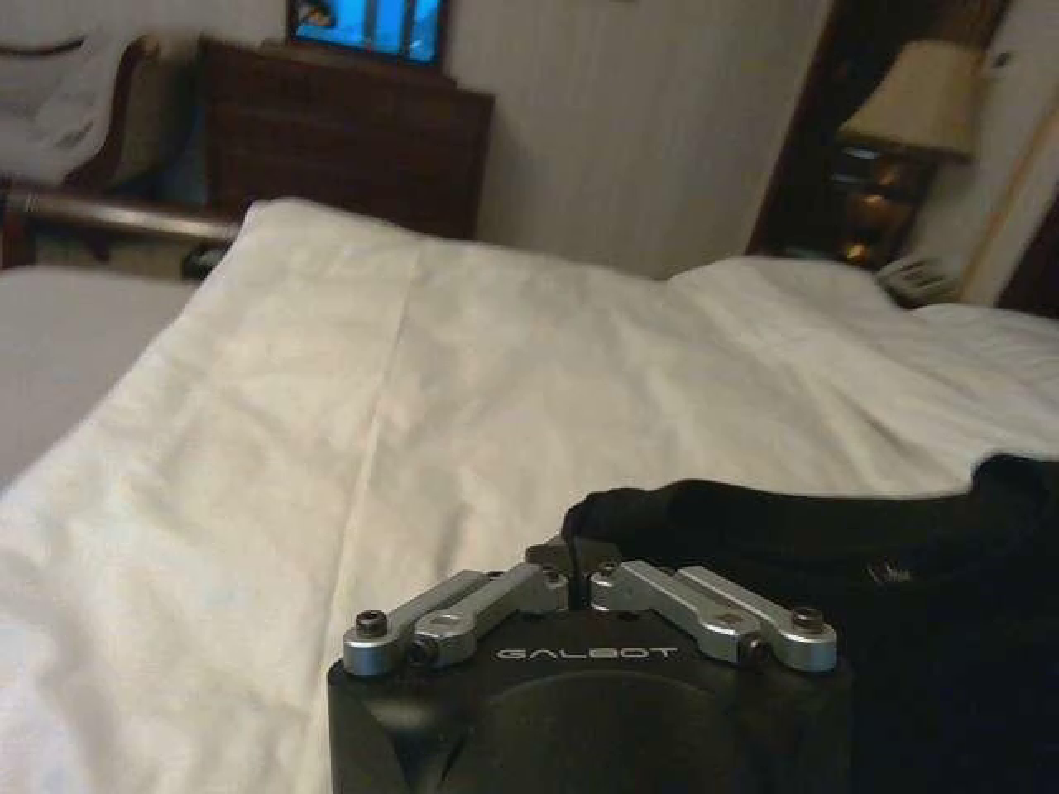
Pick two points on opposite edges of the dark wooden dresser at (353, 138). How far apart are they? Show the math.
True size ~ 112.5 cm
Endpoints: (205, 124), (487, 151)
Size in pixels = sqrt((487 - 205)**2 + (151 - 124)**2) = 283 px
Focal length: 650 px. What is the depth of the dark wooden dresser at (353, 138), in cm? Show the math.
Distance = focal length * true size / size in pixels = 650 * 112.5 / 283 = 258.4 cm
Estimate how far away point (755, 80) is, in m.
3.22
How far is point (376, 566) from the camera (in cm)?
53.6
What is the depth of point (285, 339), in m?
0.90
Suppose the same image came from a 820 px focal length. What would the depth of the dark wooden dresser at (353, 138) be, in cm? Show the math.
Distance = focal length * true size / size in pixels = 820 * 112.5 / 283 = 326.0 cm
